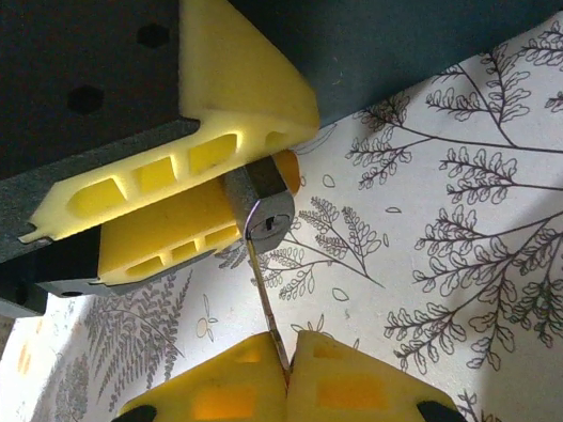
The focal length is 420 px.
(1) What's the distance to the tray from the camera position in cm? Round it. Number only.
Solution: not visible
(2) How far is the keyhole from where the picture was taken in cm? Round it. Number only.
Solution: 10
